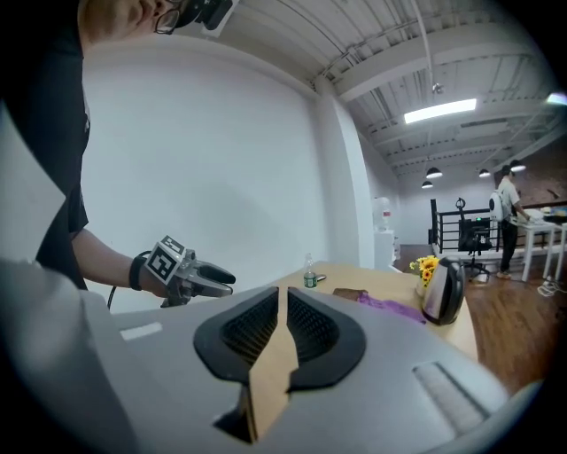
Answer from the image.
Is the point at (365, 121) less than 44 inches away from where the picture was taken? No.
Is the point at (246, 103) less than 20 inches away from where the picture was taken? No.
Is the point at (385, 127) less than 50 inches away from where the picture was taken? No.
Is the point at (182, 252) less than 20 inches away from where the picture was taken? Yes.
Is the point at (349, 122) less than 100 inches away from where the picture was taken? Yes.
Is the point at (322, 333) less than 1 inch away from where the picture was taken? No.
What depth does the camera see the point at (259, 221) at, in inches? Around 33 inches.
